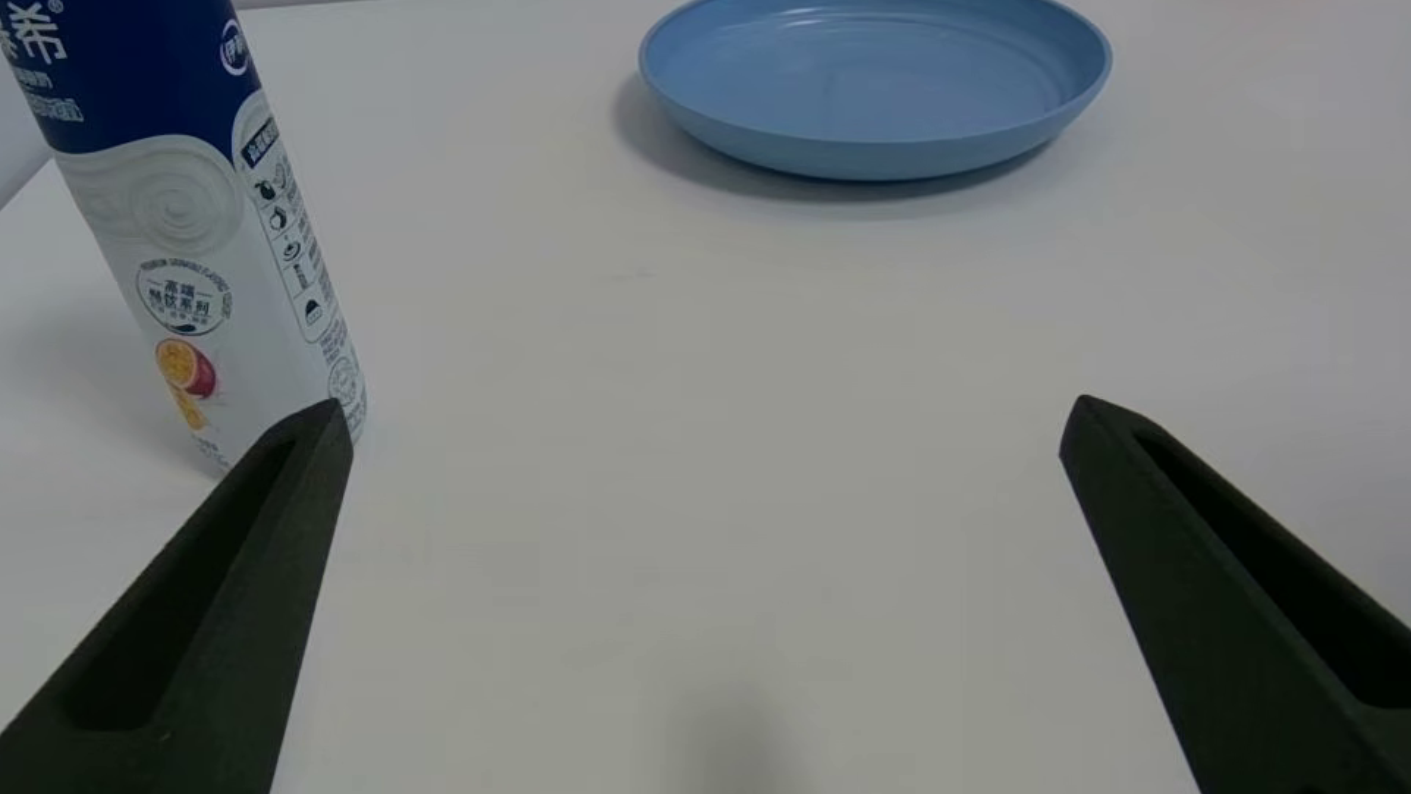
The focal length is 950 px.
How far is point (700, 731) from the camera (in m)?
0.20
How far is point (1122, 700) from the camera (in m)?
0.20
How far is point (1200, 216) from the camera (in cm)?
34.1
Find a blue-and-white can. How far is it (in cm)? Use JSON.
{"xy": [109, 12], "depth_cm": 18.2}
